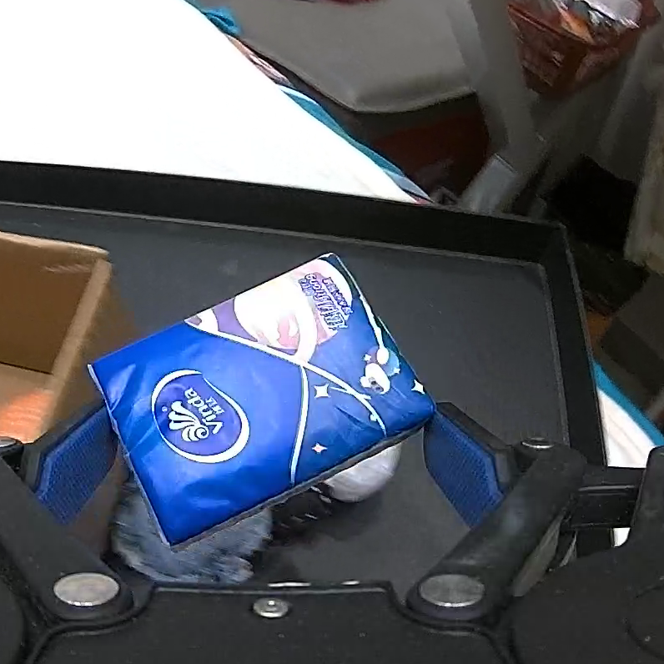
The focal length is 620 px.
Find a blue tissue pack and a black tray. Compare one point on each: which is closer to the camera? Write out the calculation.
Blue tissue pack: at (279, 386), depth ~ 13.1 cm
Black tray: at (479, 303), depth ~ 34.3 cm
Depths: 13.1 < 34.3
Closer: blue tissue pack
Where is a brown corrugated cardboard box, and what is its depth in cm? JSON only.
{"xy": [15, 314], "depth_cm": 26.4}
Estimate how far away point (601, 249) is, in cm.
65.4
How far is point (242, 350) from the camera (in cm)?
13.6
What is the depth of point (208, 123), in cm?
45.3
